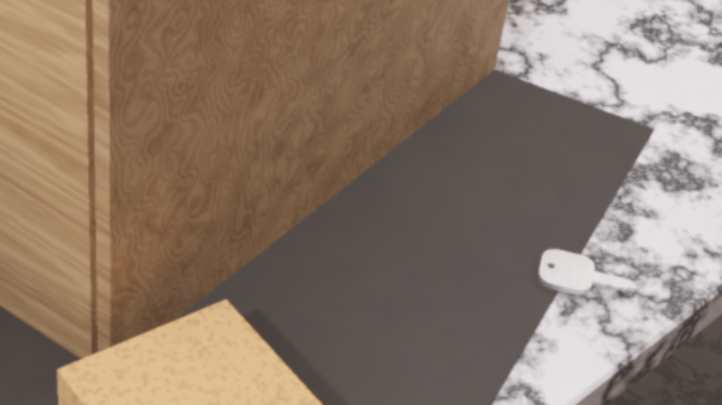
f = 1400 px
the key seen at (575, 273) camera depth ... 67.9 centimetres
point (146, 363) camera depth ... 56.7 centimetres
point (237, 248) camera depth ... 64.8 centimetres
